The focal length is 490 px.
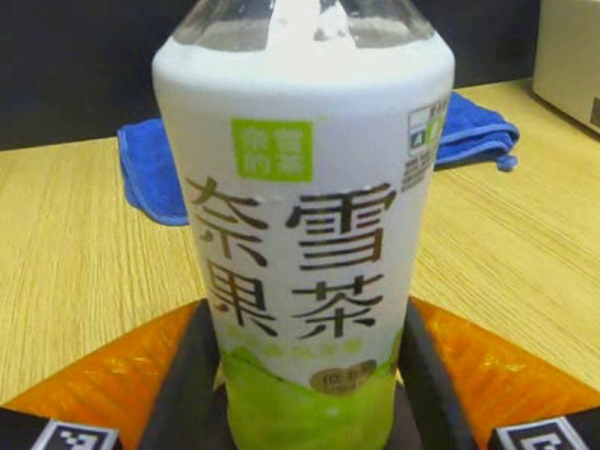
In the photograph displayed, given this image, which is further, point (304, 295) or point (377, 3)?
point (304, 295)

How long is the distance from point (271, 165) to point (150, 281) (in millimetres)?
247

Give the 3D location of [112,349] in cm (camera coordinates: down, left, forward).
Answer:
(4.2, 5.1, 12.6)

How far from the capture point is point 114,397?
0.343 feet

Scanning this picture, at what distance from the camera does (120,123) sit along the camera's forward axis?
0.481m

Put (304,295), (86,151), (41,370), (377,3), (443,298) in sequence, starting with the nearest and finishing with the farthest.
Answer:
1. (377,3)
2. (304,295)
3. (41,370)
4. (443,298)
5. (86,151)

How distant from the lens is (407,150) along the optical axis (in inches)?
3.53

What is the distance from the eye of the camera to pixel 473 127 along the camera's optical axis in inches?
16.54

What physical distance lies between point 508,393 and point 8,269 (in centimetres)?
32.6

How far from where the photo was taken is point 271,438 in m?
0.149

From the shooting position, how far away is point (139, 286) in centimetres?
30.5

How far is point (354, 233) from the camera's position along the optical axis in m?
0.097

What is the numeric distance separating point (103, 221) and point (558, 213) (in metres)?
0.375

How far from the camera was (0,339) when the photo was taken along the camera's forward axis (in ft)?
0.828

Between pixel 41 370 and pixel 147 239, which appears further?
pixel 147 239

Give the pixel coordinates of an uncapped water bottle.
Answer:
[303,222]

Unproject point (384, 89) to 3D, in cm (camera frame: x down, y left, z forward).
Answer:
(-2.6, -1.5, 7.8)

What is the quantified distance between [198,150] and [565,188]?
413 millimetres
